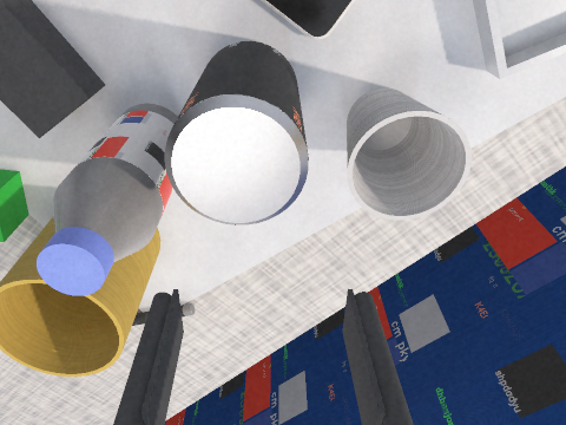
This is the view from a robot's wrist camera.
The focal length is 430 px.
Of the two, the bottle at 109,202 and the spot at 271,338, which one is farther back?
spot at 271,338

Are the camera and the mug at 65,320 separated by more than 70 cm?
no

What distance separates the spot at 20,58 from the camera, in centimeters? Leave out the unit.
25

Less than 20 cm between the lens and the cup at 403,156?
no

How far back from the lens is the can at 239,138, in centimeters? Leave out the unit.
19

